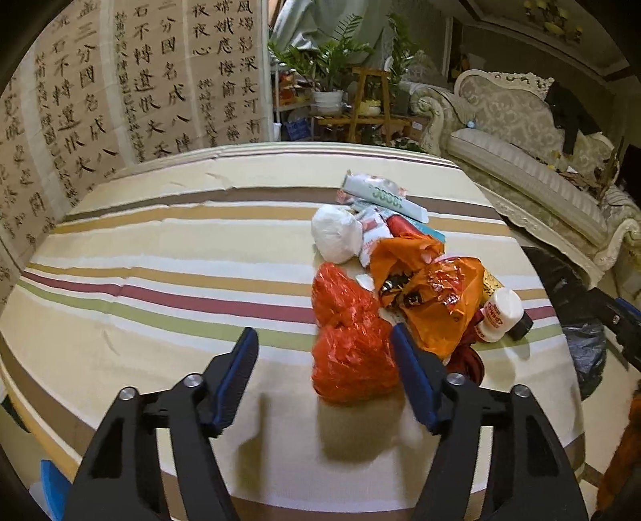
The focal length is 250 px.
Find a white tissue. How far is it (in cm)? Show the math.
Location: (337, 232)
Opposite edges: (320, 207), (352, 256)
Size in pixels = sqrt((352 - 320)**2 + (256 - 207)**2) = 59 px
Real size ~ 4.4 cm
Distance = focal length * real size / size in pixels = 250 * 4.4 / 59 = 18.6 cm
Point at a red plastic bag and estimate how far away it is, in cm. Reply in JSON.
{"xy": [355, 366], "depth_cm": 9.7}
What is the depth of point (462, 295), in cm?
9.4
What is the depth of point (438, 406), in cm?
6.3
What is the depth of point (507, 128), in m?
1.284
